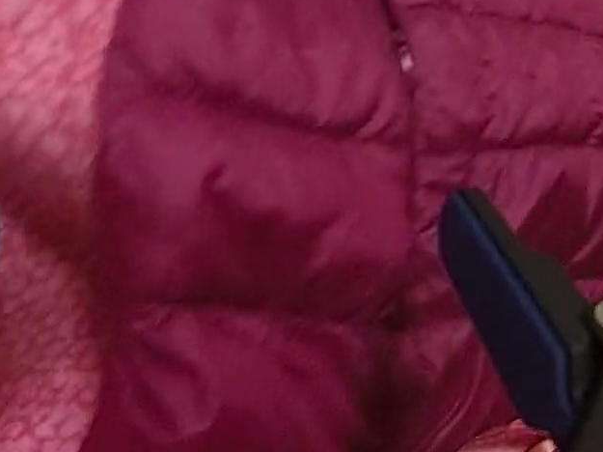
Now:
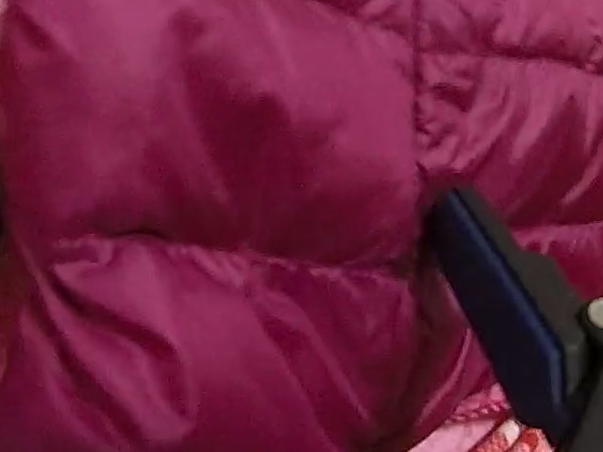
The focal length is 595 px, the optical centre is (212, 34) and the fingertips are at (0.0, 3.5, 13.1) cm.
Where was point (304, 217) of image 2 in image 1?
[308, 289]
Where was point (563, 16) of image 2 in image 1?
[558, 105]
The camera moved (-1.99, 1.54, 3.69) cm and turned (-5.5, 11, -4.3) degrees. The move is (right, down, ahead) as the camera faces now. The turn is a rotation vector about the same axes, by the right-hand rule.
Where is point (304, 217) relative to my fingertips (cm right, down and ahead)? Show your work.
Same point in image 1: (308, 289)
Lens distortion: large, but it mostly cancels out here
Without the rotation = (308, 289) rotated by (5.5, -11, 4.3) degrees = (175, 224)
Disparity in x = 175 - 304 = -129 px
Pixels from centre = 175 - 212 = -37 px
Depth = (focal length * move right - pixels from centre * move ahead) / disparity = (595 * (-1.99) - (-37) * 3.69) / (-129) = (-1184.05 - (-136.53)) / (-129) = -1047.52 / (-129) = 8.1 cm
Right of the camera = (x - centre x) * depth / focal length = (304 - 212) * 8.1 / 595 = 1.3 cm
Down from the camera = (y - centre y) * depth / focal length = (217 - 34) * 8.1 / 595 = 2.5 cm
From the fingertips = (right, down, depth) - fingertips = (1.3, 2.5, 8.1) - (0.0, 3.5, 13.1) = (1.3, -1.0, -5.0) cm
Between the fingers? no
